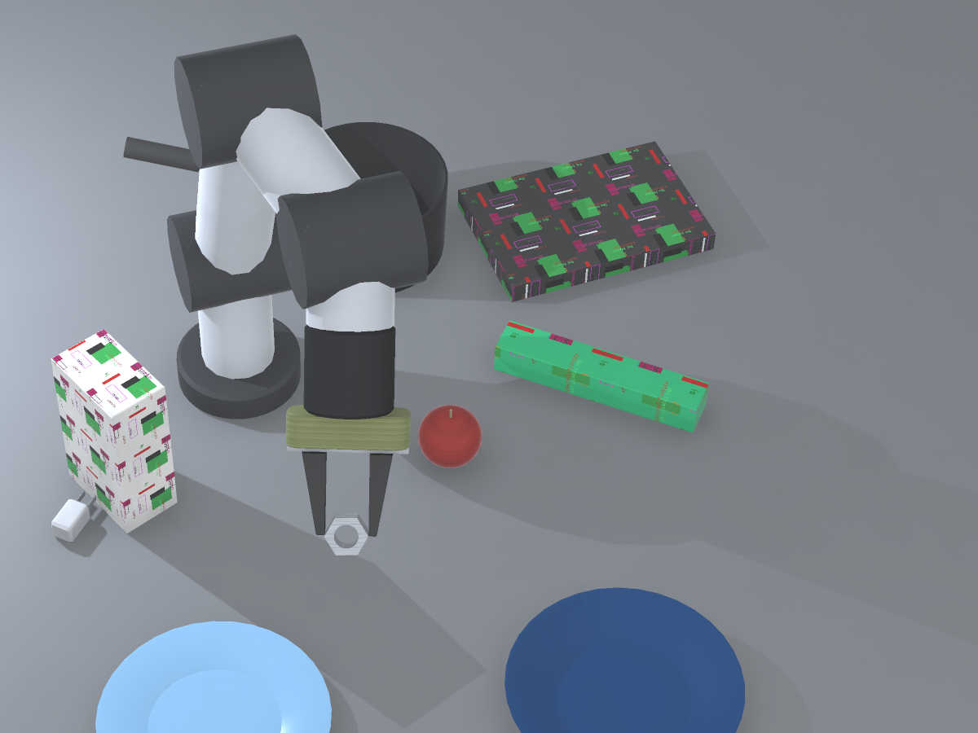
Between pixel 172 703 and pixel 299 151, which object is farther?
pixel 172 703

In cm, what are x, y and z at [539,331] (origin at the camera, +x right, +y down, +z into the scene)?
(5.2, -3.6, 231.0)

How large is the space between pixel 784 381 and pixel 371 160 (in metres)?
0.509

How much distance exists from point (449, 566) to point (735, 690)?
298 millimetres

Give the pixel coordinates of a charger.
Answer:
[72, 518]

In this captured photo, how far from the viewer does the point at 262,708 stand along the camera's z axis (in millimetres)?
2029

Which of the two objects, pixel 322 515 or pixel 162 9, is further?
pixel 162 9

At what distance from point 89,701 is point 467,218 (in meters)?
0.709

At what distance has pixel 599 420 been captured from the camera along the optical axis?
2.278 meters

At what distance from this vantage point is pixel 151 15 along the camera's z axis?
8.804ft

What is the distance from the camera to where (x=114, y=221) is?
8.031ft

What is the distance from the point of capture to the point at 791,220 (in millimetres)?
2484

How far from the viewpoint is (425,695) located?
204.9cm

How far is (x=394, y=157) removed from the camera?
8.046ft

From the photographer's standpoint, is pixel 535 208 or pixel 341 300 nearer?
pixel 341 300

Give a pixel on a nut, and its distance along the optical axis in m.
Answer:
(346, 547), 1.902 m

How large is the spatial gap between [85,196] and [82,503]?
1.469 ft

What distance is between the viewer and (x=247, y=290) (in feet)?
7.059

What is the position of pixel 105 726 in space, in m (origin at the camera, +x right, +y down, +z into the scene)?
(-0.336, 0.315, 1.998)
